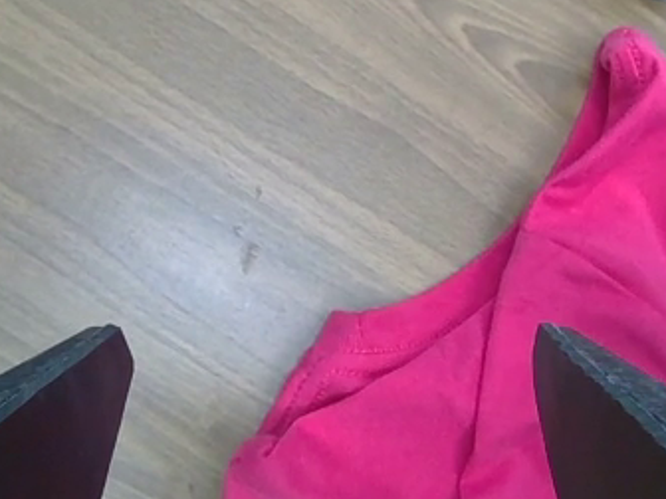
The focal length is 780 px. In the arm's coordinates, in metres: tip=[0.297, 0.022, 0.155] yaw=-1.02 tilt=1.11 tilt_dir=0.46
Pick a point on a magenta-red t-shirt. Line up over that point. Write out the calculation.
Magenta-red t-shirt: pixel (391, 484)
Going straight down, the gripper lands at: (278, 381)
Error right in the picture ≈ 0.039 m
Error up in the picture ≈ -0.037 m
Picture right, in the arm's axes = (cos(yaw), sin(yaw)) = (cos(-1.02), sin(-1.02)) = (0.523, -0.852)
Picture up, in the arm's axes = (-sin(yaw), cos(yaw)) = (0.852, 0.523)
Move = error right × picture right + error up × picture up = 0.039 × (0.523, -0.852) + (-0.037) × (0.852, 0.523) = (-0.011, -0.053) m
Target = tip + move = (0.297, 0.022) + (-0.011, -0.053) = (0.286, -0.031) m
Length of the move = √((-0.011)² + (-0.053)²) = 0.054 m
Lined up before moving (within 0.02 m)? 0.054 ≥ 0.02, so no
